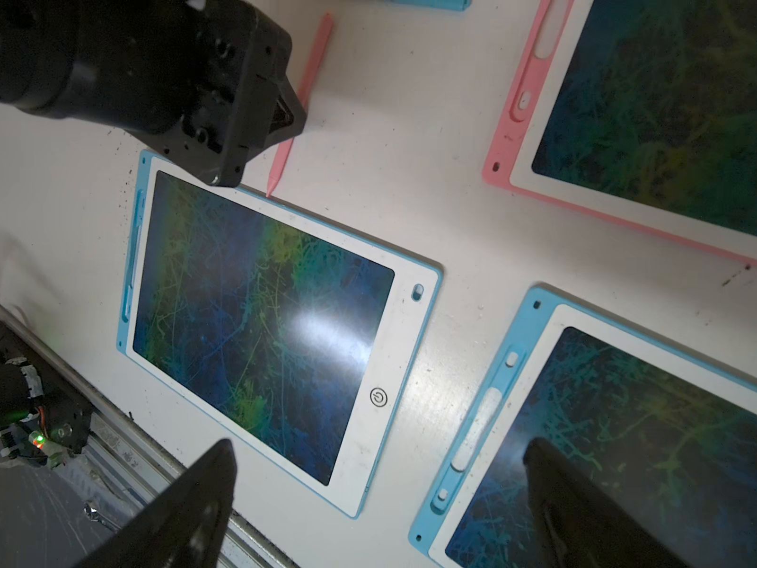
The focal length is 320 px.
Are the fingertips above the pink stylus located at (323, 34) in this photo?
no

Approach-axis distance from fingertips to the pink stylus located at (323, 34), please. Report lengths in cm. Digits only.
19.8

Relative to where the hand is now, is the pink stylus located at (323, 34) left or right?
left

